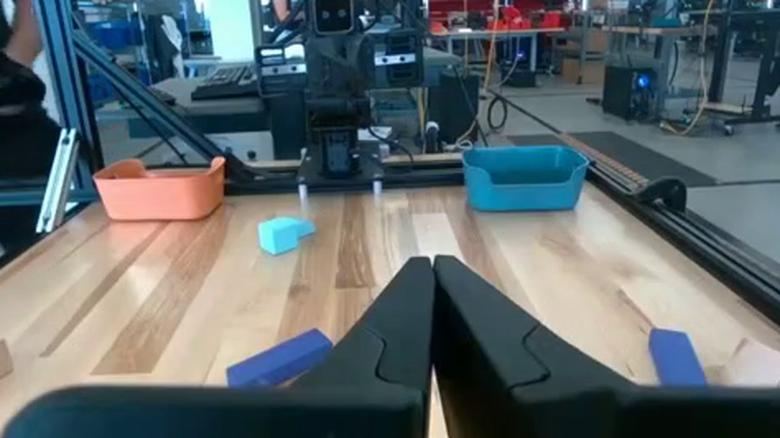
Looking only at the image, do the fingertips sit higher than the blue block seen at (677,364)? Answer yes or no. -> Yes.
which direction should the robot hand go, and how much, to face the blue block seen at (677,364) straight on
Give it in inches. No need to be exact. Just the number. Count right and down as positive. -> (8, 7)
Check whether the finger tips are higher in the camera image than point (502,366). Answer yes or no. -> Yes.
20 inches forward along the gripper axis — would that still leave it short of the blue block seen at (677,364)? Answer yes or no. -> No.
